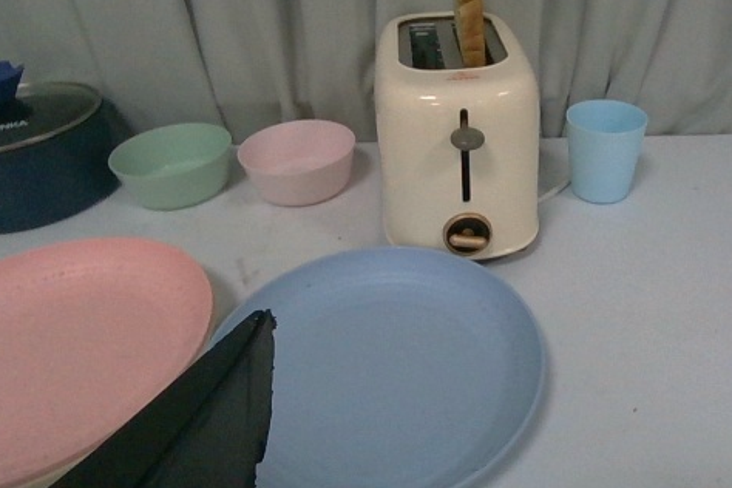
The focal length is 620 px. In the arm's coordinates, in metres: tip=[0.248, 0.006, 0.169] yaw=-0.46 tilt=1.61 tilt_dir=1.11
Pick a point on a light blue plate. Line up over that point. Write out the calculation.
Light blue plate: pixel (396, 371)
Spot straight below the gripper: below the image
Gap right in the image ≈ -0.054 m
Gap up in the image ≈ 0.242 m
Image right, in the arm's axes = (cos(yaw), sin(yaw)) = (cos(-0.46), sin(-0.46)) = (0.896, -0.444)
Image up, in the arm's axes = (-sin(yaw), cos(yaw)) = (0.444, 0.896)
Move = gap right × image right + gap up × image up = -0.054 × (0.896, -0.444) + 0.242 × (0.444, 0.896) = (0.059, 0.241) m
Target = tip + move = (0.248, 0.006) + (0.059, 0.241) = (0.307, 0.247) m
Length of the move = √(0.059² + 0.241²) = 0.248 m
Lined up to begin with (within 0.02 m)? 0.248 ≥ 0.02, so no
